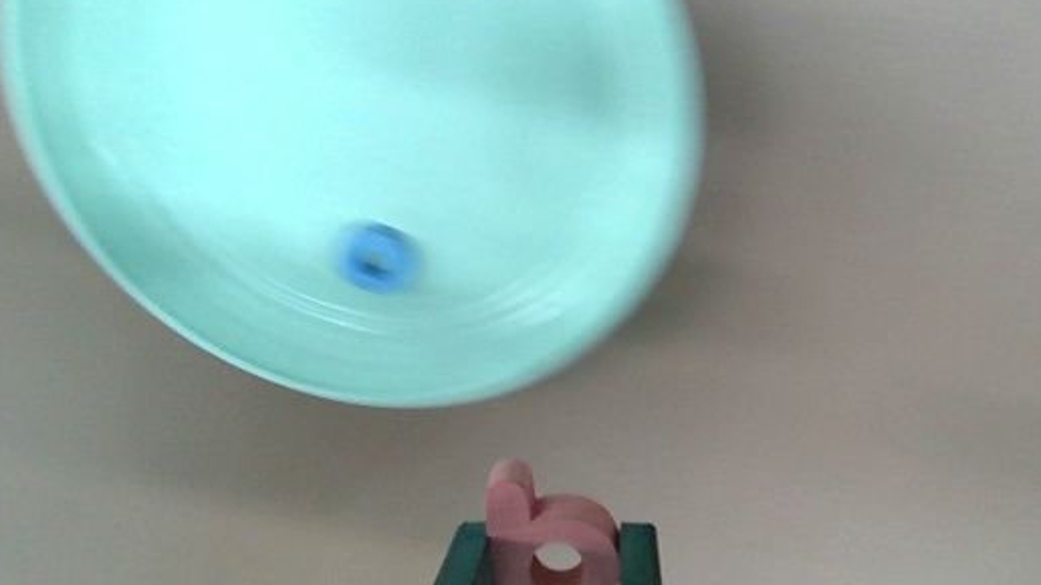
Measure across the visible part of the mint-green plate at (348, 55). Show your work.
Actual span ≈ 19.7 cm
Edge pixels: (7, 91), (697, 91)
Span in pixels = 697 − 7 = 690 px
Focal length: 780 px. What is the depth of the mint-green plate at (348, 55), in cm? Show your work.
Distance from the camera = focal length × actual span / span in pixels = 780 × 19.7 / 690 = 22.3 cm
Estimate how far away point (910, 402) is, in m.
0.301
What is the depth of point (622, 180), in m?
0.249
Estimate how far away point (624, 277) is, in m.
0.254
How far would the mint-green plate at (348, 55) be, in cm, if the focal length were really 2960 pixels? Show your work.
Distance from the camera = focal length × actual span / span in pixels = 2960 × 19.7 / 690 = 84.5 cm
